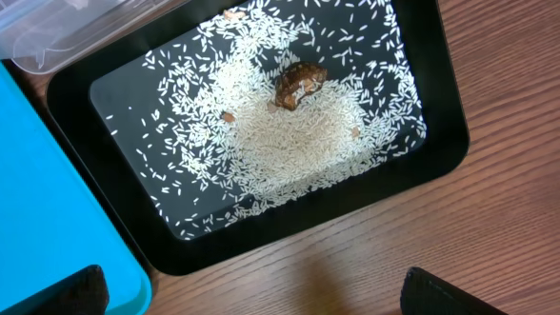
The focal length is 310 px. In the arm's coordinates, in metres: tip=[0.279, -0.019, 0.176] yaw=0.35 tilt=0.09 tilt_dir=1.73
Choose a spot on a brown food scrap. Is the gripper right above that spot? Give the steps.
Brown food scrap: pixel (303, 77)
Spot straight below the gripper: (250, 139)
Error right in the image ≈ 0.039 m
Error up in the image ≈ 0.052 m
Image right, in the arm's axes = (cos(yaw), sin(yaw)) = (cos(0.35), sin(0.35)) = (0.939, 0.343)
Image up, in the arm's axes = (-sin(yaw), cos(yaw)) = (-0.343, 0.939)
Move = error right · image right + error up · image up = 0.039 · (0.939, 0.343) + 0.052 · (-0.343, 0.939) = (0.019, 0.062) m
Target = tip + move = (0.279, -0.019) + (0.019, 0.062) = (0.298, 0.043) m
Length of the move = √(0.019² + 0.062²) = 0.065 m
Lined up (within 0.02 m)? 0.065 ≥ 0.02, so no
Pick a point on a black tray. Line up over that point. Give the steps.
Black tray: pixel (177, 256)
Spot straight below the gripper: (250, 139)
Error right in the image ≈ -0.068 m
Error up in the image ≈ -0.108 m
Image right, in the arm's axes = (cos(yaw), sin(yaw)) = (cos(0.35), sin(0.35)) = (0.939, 0.343)
Image up, in the arm's axes = (-sin(yaw), cos(yaw)) = (-0.343, 0.939)
Move = error right · image right + error up · image up = -0.068 · (0.939, 0.343) + (-0.108) · (-0.343, 0.939) = (-0.027, -0.125) m
Target = tip + move = (0.279, -0.019) + (-0.027, -0.125) = (0.252, -0.144) m
Length of the move = √((-0.027)² + (-0.125)²) = 0.128 m
Lined up already (within 0.02 m)? 0.128 ≥ 0.02, so no
